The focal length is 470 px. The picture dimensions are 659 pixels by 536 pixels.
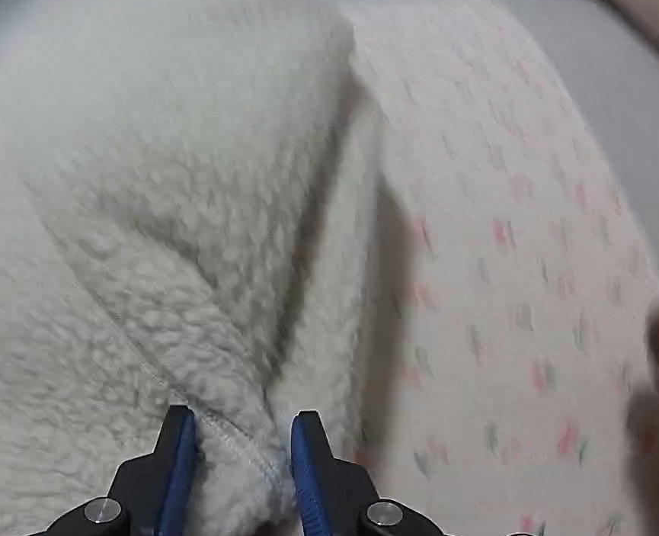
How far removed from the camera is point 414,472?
0.162 meters

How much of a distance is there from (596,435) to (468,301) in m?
0.084

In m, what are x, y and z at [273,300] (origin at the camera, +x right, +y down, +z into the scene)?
(-0.018, 0.010, 0.151)

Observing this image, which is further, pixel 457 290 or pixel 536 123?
pixel 536 123

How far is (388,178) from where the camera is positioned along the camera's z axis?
26.4 cm

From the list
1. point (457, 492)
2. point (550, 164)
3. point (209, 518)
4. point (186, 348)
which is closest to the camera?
point (209, 518)

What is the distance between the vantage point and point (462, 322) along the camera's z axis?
20.1 cm

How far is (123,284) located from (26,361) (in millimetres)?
37

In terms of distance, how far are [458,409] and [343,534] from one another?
11.4 cm

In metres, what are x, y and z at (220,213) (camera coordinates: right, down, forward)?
(-0.035, -0.018, 0.151)

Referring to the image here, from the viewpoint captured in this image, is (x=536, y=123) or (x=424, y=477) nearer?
(x=424, y=477)

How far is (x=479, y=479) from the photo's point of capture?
0.160m

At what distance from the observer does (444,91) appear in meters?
0.321

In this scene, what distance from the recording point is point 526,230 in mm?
230

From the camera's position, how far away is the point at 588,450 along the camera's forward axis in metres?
0.162

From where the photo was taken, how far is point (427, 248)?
0.228 meters

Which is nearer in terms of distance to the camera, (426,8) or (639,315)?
(639,315)

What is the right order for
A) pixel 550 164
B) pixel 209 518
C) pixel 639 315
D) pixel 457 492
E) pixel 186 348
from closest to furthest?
1. pixel 209 518
2. pixel 186 348
3. pixel 457 492
4. pixel 639 315
5. pixel 550 164

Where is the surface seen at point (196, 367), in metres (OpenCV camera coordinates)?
(-0.034, 0.026, 0.117)

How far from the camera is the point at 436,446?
168mm

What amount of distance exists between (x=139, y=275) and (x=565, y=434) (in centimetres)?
17.1

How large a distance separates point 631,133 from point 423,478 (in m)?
0.272

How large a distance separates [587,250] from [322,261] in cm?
14.7
